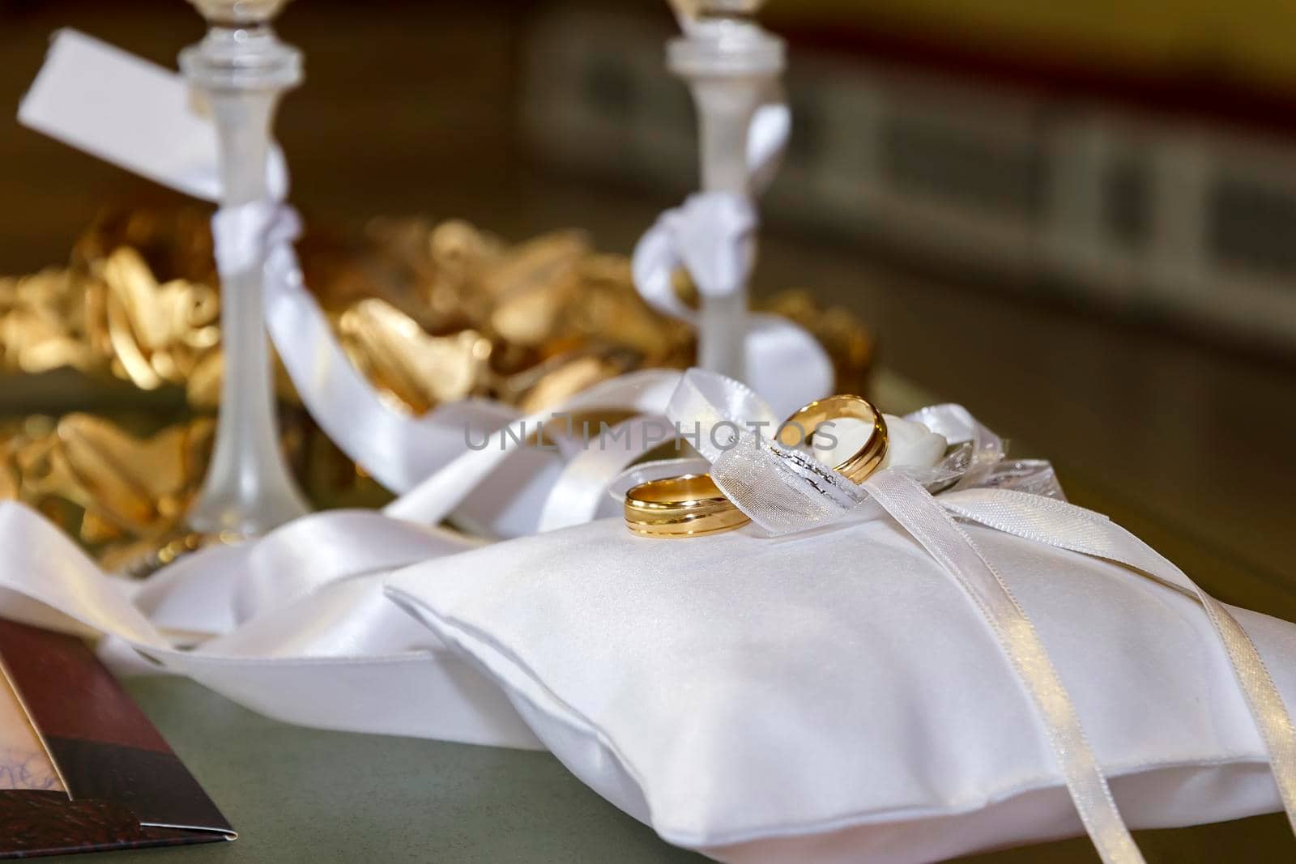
I need the length of the smaller gold ring at pixel (680,508). I need it in cm.

About 2.0 cm.

Report the depth value at the smaller gold ring at pixel (680,508). I need it in cm.

About 40.6 cm.

